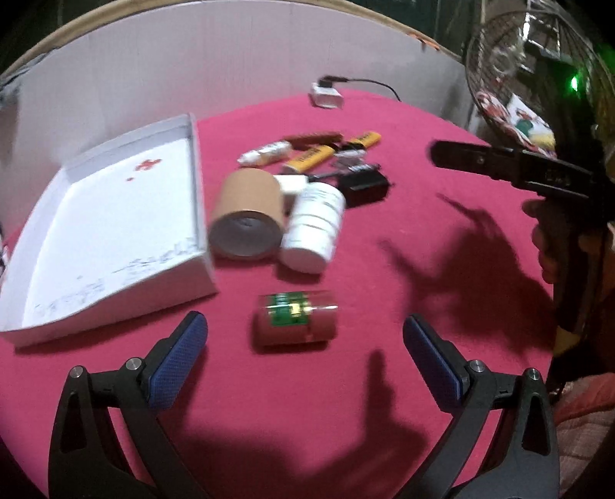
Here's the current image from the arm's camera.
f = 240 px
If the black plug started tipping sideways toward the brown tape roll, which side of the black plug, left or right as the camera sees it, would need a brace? left
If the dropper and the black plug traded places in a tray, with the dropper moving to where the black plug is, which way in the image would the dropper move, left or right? right
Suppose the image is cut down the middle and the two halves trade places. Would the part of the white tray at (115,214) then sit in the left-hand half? no
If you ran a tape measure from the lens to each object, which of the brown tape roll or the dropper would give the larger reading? the dropper
